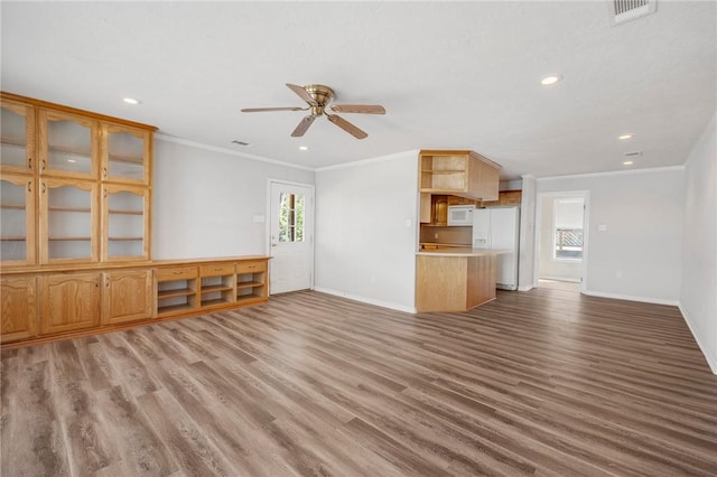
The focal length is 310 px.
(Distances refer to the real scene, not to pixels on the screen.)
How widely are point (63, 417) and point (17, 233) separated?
7.95ft

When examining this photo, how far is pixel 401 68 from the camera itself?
249 cm

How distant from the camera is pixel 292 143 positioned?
4.74 meters

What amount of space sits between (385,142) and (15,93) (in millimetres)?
4180

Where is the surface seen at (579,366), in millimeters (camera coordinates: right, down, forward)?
(2178, 1263, 3059)

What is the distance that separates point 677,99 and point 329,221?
5074 millimetres

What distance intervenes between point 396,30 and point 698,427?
11.0 feet

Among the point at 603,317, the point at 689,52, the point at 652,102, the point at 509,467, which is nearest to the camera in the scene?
the point at 509,467

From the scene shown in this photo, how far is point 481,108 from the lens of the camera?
10.6ft

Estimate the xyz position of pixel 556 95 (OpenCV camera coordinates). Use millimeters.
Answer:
(1836, -1326, 2885)

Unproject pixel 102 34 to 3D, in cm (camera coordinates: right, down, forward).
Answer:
(-177, -141, 214)

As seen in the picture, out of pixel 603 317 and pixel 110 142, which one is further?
pixel 603 317

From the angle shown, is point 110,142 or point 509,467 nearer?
point 509,467

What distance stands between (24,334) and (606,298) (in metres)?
9.14

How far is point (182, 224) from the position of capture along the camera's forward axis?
15.9 ft

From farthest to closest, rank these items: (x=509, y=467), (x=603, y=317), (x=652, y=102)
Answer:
(x=603, y=317), (x=652, y=102), (x=509, y=467)

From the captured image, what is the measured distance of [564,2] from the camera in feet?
5.77

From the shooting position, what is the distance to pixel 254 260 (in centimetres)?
527

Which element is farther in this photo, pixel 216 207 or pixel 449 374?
pixel 216 207

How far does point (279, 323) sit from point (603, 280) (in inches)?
260

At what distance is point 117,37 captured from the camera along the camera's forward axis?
2.18 metres

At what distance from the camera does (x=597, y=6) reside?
1.77 metres

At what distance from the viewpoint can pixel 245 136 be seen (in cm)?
443
